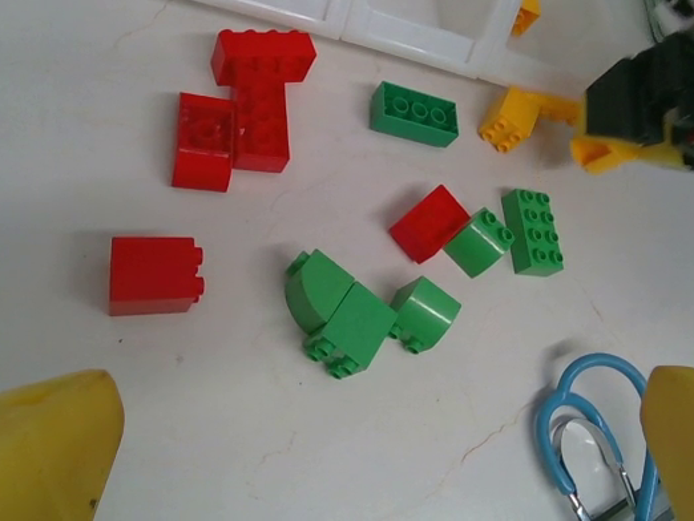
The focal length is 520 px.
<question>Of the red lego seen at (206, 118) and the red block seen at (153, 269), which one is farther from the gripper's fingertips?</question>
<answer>The red lego</answer>
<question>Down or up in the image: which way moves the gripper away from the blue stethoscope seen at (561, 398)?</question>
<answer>Up</answer>
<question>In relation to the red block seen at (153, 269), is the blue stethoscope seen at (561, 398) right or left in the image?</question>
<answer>Right</answer>
